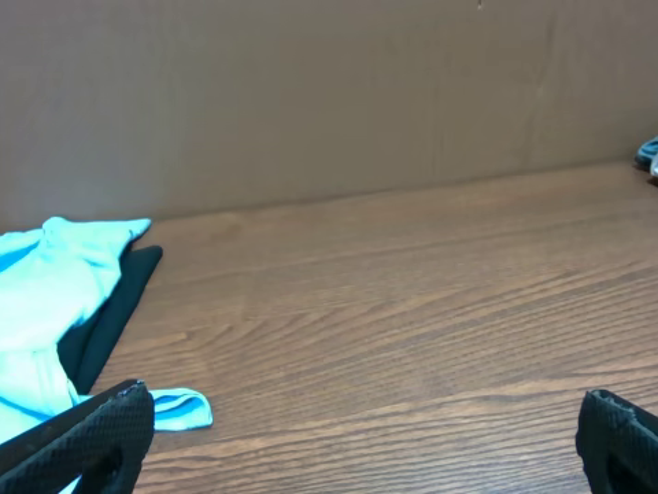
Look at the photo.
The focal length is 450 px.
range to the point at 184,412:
31 centimeters
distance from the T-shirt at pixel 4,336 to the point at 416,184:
49 centimeters
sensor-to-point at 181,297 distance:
45 centimeters
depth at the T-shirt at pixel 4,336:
39 centimeters
